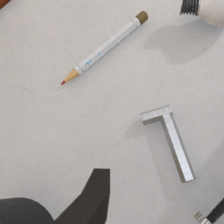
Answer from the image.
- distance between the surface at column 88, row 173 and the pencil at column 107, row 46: 10.1 cm
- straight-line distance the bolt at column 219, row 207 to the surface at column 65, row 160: 10.7 cm
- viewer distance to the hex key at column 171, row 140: 13.7 cm
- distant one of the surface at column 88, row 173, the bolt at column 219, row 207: the surface at column 88, row 173
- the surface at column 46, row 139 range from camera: 16.6 cm
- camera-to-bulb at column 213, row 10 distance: 14.8 cm
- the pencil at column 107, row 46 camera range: 17.2 cm
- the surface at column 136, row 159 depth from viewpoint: 14.6 cm
